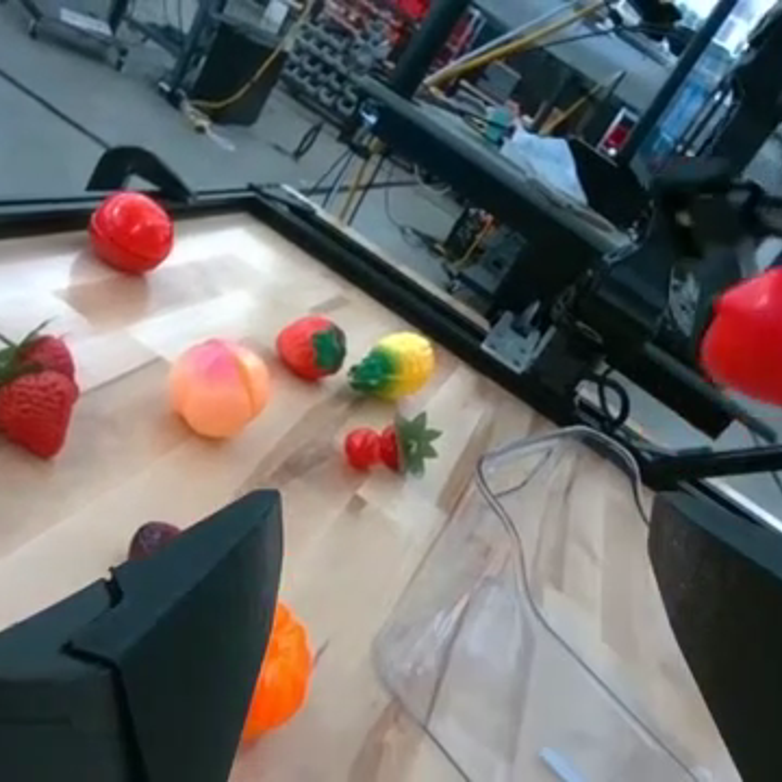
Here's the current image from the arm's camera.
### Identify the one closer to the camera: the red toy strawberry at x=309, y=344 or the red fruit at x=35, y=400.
Between the red toy strawberry at x=309, y=344 and the red fruit at x=35, y=400, the lens is nearest to the red fruit.

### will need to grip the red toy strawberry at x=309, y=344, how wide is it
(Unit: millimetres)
The red toy strawberry at x=309, y=344 has a width of 47 millimetres.

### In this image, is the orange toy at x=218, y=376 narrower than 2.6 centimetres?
Nope

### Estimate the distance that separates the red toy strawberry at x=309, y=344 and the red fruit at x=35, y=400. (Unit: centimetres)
In the real scene, the red toy strawberry at x=309, y=344 and the red fruit at x=35, y=400 are separated by 20.9 centimetres, point to point.

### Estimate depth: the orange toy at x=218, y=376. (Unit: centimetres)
Looking through the camera, the orange toy at x=218, y=376 is about 36.6 centimetres away.

